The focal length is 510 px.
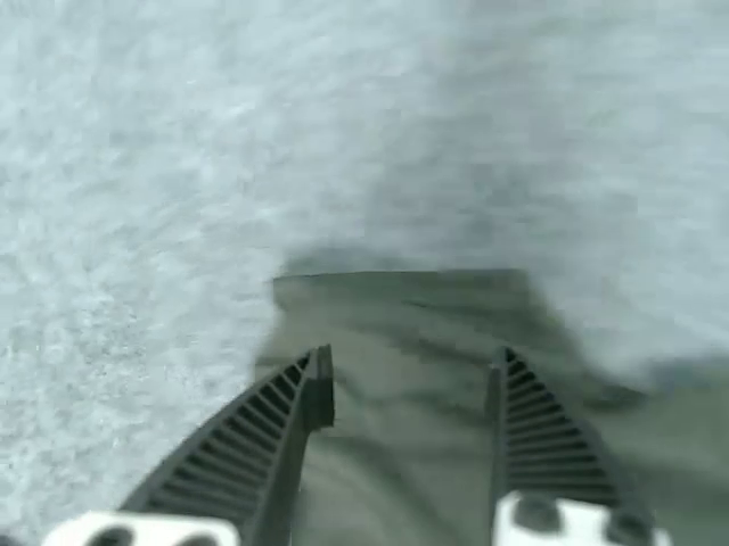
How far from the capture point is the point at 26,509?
20.6 cm

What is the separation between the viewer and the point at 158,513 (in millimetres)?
77

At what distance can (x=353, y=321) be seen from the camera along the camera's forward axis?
211mm

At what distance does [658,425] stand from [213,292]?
18.0 centimetres

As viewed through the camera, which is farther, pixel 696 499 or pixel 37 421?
pixel 37 421

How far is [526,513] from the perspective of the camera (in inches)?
2.96

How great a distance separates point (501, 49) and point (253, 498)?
20.5 centimetres

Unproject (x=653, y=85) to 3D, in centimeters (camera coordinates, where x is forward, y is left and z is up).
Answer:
(21.9, -12.3, 8.0)

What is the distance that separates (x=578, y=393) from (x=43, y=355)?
0.218 metres

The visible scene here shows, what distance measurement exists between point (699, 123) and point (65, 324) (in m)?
0.277

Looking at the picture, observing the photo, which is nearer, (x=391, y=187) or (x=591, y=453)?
(x=591, y=453)

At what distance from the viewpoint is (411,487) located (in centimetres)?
20.3

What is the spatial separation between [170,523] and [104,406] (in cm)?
15.7

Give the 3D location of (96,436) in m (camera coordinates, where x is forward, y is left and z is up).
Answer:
(0.208, 0.107, -0.066)

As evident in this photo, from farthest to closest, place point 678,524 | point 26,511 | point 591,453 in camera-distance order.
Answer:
point 26,511, point 678,524, point 591,453

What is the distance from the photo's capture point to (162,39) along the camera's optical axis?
0.220m

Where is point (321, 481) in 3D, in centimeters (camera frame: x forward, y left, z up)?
(19.3, 1.5, -7.8)

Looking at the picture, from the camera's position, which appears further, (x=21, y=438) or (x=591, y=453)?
(x=21, y=438)

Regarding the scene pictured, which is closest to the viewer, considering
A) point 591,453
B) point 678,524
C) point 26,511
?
point 591,453

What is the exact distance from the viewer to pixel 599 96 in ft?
0.717

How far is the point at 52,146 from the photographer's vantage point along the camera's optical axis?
216mm

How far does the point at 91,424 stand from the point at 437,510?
5.61 inches

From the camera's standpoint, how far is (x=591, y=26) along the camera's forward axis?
22.1 cm
